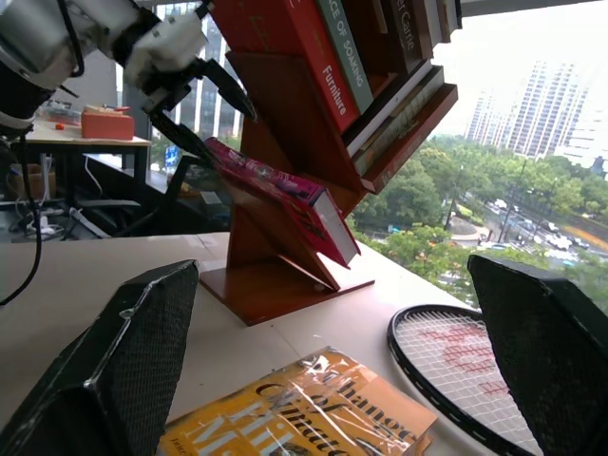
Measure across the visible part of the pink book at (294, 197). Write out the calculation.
Real size ≈ 20.7 cm
Opposite edges: (239, 152), (359, 251)
Size in pixels = √((359 − 239)² + (251 − 152)²) = 156 px
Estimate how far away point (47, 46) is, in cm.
33.0
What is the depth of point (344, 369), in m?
0.411
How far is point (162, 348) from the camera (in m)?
0.078
